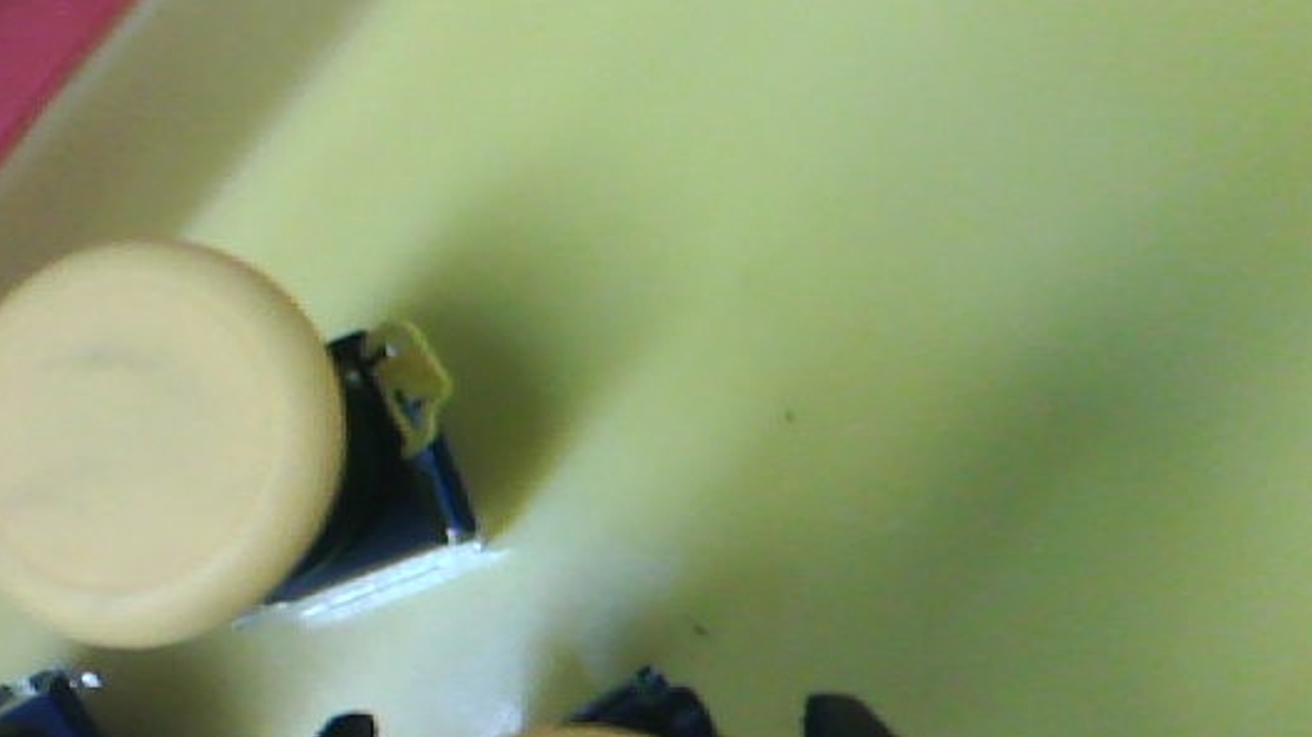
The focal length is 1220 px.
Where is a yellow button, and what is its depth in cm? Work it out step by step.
Pixel: (145, 431)
Edges: (3, 302), (280, 578)
Span in the image = √((280 − 3)² + (578 − 302)²) = 391 px
Physical span ≈ 3.7 cm
Depth = focal length × physical span ÷ span in the image = 1220 × 3.7 ÷ 391 = 11.5 cm
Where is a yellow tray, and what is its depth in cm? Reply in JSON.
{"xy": [892, 272], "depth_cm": 17.9}
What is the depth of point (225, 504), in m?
0.108
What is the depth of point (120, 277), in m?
0.113
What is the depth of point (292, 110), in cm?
19.3
